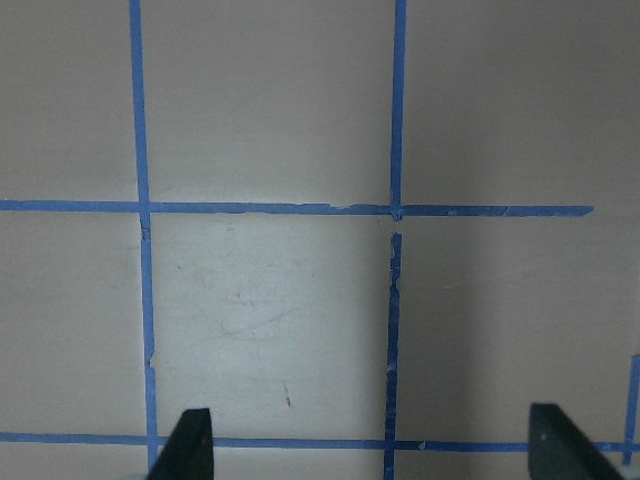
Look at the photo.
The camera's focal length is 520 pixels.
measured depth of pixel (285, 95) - 47.7 cm
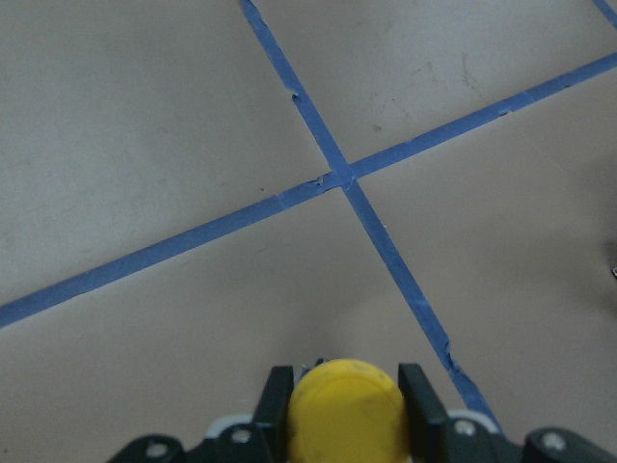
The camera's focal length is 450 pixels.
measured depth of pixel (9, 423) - 19.4 cm
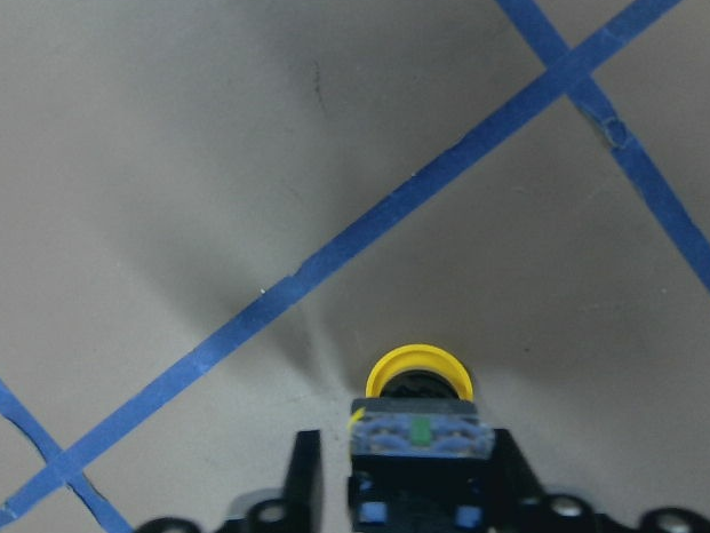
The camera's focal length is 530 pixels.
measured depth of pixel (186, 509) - 21.1 cm
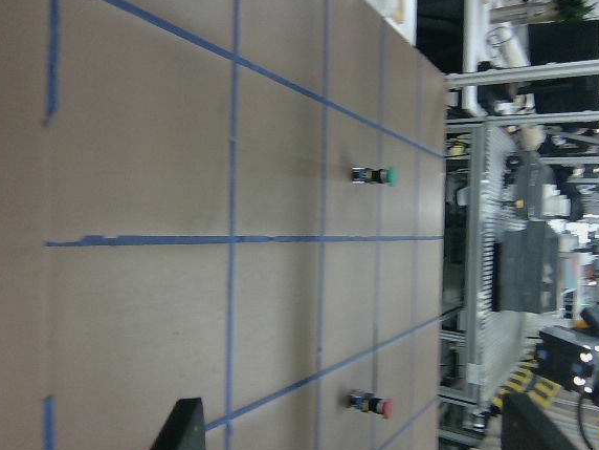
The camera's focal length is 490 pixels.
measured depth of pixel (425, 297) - 134.2 cm
